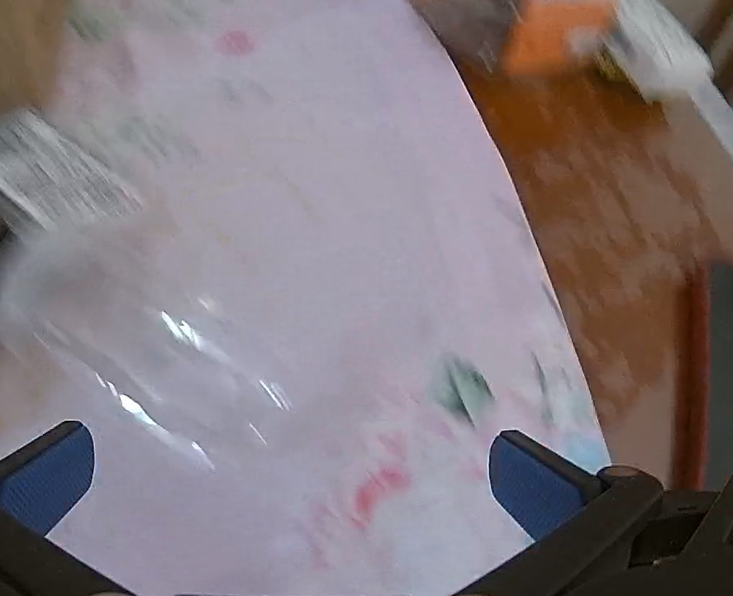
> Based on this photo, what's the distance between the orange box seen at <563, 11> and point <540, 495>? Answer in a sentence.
The Euclidean distance from the orange box seen at <563, 11> to point <540, 495> measures 10.4 in.
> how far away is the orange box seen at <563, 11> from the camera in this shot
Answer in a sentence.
In this image, the depth of the orange box seen at <563, 11> is roughly 11.2 in.
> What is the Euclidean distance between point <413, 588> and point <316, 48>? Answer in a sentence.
Taking depth into account, point <413, 588> and point <316, 48> are 10.2 in apart.
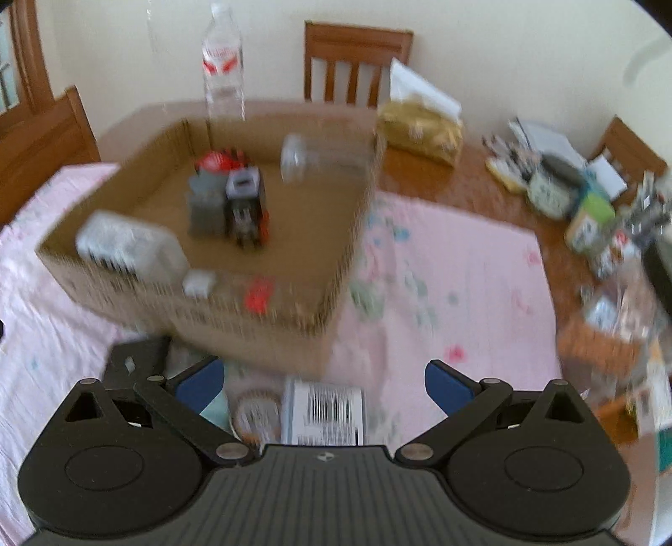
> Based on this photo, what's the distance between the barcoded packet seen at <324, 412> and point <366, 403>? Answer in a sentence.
The Euclidean distance from the barcoded packet seen at <324, 412> to point <366, 403> measures 1.4 in.
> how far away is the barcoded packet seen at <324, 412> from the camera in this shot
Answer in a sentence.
In this image, the depth of the barcoded packet seen at <324, 412> is roughly 7.2 in.
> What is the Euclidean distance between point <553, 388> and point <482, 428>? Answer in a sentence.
Taking depth into account, point <553, 388> and point <482, 428> are 1.2 in apart.
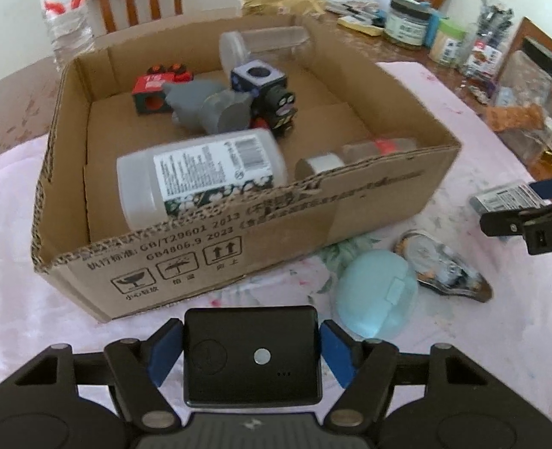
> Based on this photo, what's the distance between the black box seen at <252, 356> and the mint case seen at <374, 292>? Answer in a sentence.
The Euclidean distance from the black box seen at <252, 356> to the mint case seen at <374, 292> measures 3.3 in.
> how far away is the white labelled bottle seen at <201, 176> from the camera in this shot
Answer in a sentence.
In this image, the depth of the white labelled bottle seen at <201, 176> is roughly 5.7 in.
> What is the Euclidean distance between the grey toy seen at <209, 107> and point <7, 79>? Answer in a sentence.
Taking depth into account, the grey toy seen at <209, 107> and point <7, 79> are 19.4 in apart.
